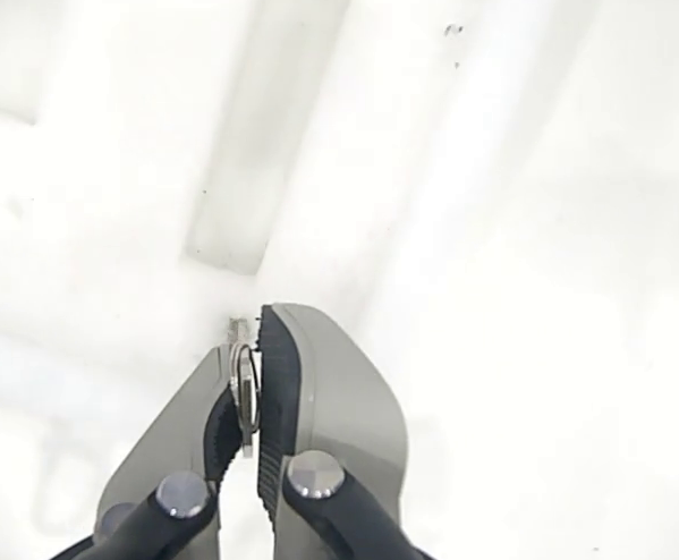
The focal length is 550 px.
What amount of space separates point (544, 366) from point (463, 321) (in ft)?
0.125

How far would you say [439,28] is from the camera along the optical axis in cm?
15.2

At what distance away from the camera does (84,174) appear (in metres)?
0.151

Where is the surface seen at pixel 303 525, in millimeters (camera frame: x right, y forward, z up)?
(-6, 80, -38)

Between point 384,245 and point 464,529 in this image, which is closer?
point 384,245

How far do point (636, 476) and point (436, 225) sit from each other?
151mm

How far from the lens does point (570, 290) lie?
0.208 m

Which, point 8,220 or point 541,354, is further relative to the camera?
point 541,354

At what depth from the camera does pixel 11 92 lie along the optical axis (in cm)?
14.5

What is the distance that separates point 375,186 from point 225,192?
4.3 centimetres

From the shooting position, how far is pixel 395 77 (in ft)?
0.508

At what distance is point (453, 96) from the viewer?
155 millimetres

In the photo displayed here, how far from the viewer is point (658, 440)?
22.6cm

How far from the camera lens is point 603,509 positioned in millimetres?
231

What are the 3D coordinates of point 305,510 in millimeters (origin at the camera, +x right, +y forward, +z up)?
(-5, 80, -35)

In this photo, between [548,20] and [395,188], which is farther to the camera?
[548,20]

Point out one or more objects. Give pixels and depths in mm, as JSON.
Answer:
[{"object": "white foam tray", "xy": [10, 219], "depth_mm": 150}, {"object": "key", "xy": [244, 387], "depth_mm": 107}]
